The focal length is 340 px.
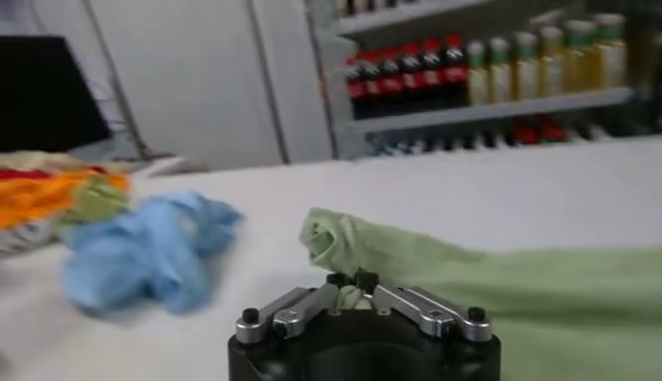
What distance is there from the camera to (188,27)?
84.15 inches

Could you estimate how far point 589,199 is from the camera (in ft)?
1.140

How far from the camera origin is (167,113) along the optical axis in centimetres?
245.6

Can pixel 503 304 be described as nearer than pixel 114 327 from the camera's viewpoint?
Yes

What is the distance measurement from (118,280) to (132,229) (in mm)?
55

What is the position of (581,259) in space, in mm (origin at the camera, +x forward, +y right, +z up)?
(263, 195, -49)

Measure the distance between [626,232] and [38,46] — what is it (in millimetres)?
1621

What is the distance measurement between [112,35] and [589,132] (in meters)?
2.828

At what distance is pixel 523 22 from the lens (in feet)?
4.188

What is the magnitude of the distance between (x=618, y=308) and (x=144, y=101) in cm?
285.3

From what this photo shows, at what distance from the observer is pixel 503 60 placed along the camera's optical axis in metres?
1.083

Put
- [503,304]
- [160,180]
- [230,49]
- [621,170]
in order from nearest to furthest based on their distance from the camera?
[503,304]
[621,170]
[160,180]
[230,49]

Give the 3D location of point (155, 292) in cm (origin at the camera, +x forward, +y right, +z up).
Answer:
(33.0, -17.1, -9.4)

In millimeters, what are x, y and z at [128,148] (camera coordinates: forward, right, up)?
(2605, -1556, 364)

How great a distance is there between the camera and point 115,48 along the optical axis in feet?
7.811

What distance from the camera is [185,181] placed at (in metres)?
0.718

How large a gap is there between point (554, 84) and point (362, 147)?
748 mm

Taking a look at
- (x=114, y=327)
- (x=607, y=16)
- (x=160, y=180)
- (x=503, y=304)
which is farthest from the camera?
(x=607, y=16)

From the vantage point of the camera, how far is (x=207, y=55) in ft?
7.125

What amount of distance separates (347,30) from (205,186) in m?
0.854

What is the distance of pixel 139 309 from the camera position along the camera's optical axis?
327 mm

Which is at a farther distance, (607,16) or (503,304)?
(607,16)
